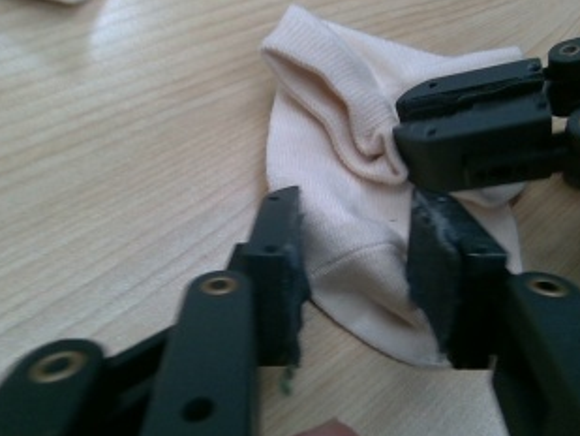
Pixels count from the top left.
Looking at the spot at [38, 23] and the spot at [479, 143], the camera sits closer to the spot at [479, 143].
The spot at [258, 299] lies at roughly 73 millimetres from the camera.
The spot at [19, 40] lies at a distance from the spot at [137, 136] of about 48 millimetres.
The spot at [137, 136] is at a depth of 120 millimetres.
From the viewpoint of this photo, the spot at [19, 40] is 126 millimetres away.
Between the spot at [477, 40] and the spot at [323, 275], the object deeper in the scene is the spot at [477, 40].
From the spot at [477, 40] to the spot at [258, 299] it is 164 millimetres.
